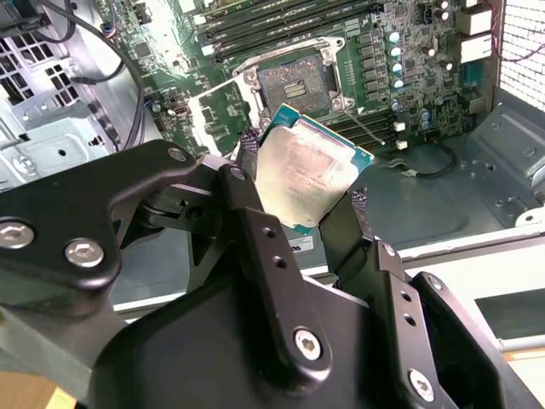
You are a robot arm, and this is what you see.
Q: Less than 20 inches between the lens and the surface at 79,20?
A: Yes.
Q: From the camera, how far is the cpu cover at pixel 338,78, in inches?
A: 12.0 inches.
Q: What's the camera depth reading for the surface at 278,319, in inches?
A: 2.5 inches.
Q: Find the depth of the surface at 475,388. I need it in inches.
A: 3.2 inches.
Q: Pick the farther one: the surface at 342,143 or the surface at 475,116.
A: The surface at 475,116.
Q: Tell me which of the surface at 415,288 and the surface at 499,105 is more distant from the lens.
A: The surface at 499,105.
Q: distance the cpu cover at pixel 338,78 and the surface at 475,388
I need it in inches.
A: 10.7 inches.
